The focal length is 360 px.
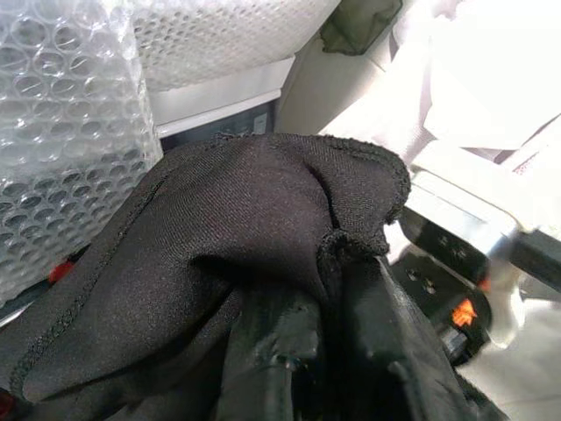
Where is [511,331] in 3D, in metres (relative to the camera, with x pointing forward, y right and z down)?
(0.150, 0.097, 0.051)

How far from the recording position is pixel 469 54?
0.308 meters

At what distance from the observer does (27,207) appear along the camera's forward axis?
0.135 metres

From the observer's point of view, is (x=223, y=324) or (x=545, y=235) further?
(x=545, y=235)

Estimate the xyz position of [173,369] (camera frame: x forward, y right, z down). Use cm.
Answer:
(8.7, -2.6, 3.9)

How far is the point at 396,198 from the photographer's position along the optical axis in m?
0.081

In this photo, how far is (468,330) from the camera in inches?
5.75

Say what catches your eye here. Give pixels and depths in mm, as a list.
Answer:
- black garment (263,227): 65 mm

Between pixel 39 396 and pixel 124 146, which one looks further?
pixel 124 146

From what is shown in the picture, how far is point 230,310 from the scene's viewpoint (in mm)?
78

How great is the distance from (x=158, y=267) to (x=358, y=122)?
1.217 ft

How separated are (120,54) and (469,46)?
0.303m

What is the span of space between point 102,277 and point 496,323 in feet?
0.492

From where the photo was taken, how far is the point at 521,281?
13.3 centimetres

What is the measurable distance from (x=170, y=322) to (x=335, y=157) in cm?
4.9

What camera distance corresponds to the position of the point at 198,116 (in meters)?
0.328

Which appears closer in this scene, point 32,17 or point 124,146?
point 32,17

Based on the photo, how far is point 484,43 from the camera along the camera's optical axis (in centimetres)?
30.0
